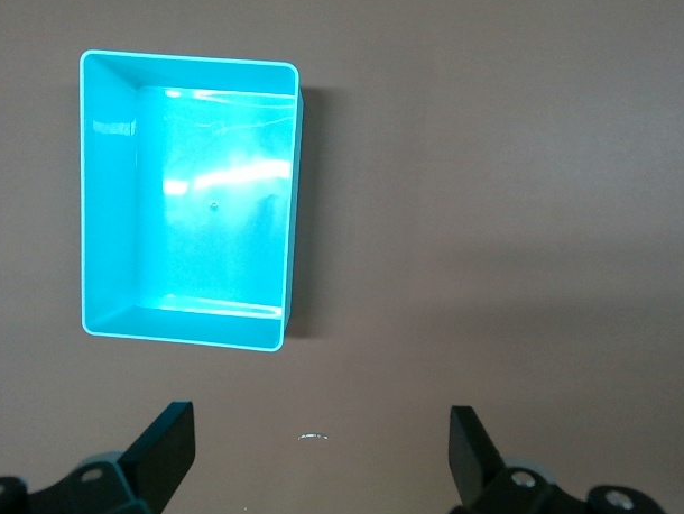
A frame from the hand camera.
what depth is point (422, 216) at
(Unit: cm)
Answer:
Around 57.9 cm.
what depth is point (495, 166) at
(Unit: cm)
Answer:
Around 56.6 cm.
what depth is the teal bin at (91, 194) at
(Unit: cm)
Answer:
Around 50.8 cm.
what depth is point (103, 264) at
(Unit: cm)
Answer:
Around 54.0 cm.
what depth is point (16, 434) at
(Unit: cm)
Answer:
Around 64.9 cm.
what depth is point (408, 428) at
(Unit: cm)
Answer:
Around 61.6 cm.
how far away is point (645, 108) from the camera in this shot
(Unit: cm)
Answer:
Around 54.7 cm.
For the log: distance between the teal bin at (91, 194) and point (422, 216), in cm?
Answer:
Around 40.4 cm.
